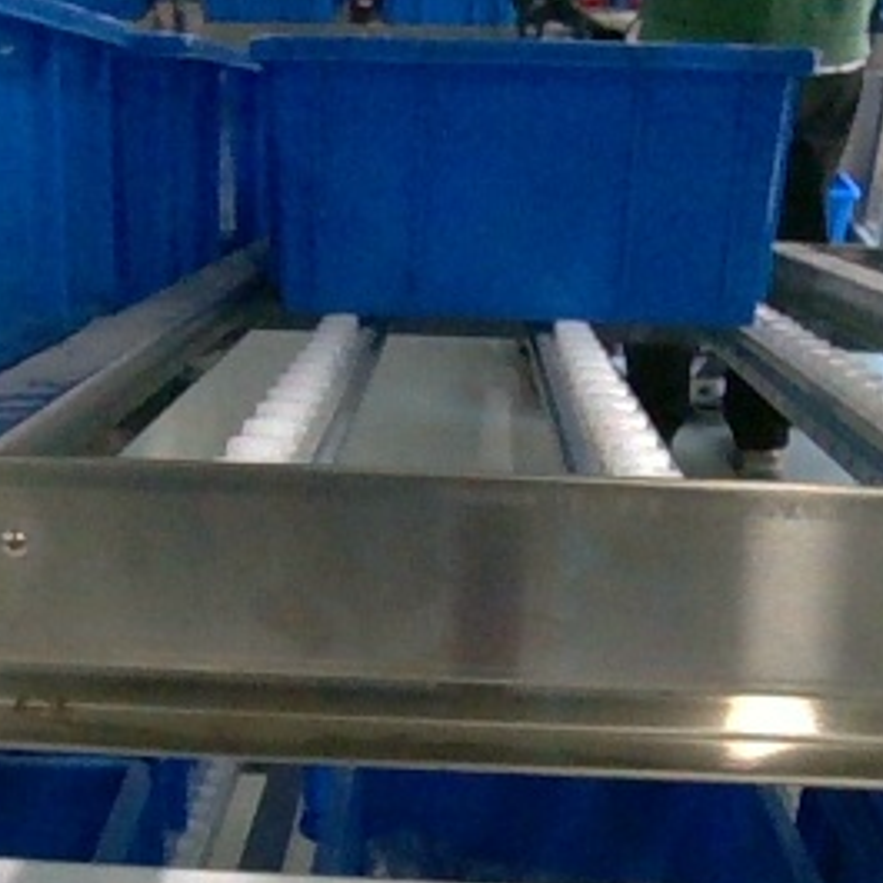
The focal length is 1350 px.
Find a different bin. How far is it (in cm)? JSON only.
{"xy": [428, 201], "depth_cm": 87.3}
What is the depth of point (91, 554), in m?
0.411
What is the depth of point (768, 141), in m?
0.848
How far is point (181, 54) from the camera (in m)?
0.836
